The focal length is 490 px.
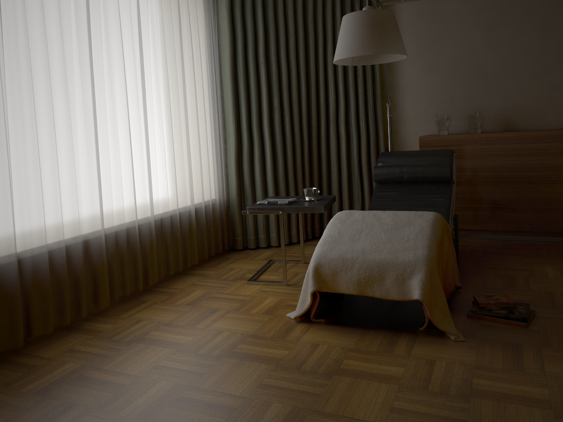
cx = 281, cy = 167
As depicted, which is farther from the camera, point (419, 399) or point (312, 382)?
point (312, 382)

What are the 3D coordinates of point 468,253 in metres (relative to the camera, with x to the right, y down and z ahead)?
(1.43, 0.66, 3.72)

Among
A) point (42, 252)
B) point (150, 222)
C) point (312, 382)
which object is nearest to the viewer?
point (312, 382)

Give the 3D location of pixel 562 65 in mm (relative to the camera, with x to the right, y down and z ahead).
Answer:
(2396, -868, 4146)

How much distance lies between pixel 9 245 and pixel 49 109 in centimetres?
71

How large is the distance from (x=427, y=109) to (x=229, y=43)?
198 cm

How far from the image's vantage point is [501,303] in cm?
245

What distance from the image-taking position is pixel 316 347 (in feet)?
7.35

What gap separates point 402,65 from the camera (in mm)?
4692

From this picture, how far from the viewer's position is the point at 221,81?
13.5ft

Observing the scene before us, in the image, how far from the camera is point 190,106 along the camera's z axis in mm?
3726

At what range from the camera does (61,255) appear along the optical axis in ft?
8.41

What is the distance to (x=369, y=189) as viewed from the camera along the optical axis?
455 centimetres

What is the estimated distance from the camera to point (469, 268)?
333 cm

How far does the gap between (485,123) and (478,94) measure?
28cm

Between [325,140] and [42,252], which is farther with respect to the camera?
[325,140]

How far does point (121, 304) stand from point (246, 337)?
1.00m

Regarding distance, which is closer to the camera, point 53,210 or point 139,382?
point 139,382

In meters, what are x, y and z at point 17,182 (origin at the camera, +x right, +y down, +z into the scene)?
(-1.30, 0.07, 2.39)

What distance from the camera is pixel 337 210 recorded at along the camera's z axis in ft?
14.9

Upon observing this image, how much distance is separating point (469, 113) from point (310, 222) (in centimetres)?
177

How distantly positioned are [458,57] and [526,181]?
51.0 inches

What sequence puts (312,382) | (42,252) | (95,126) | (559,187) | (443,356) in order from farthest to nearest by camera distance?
(559,187)
(95,126)
(42,252)
(443,356)
(312,382)
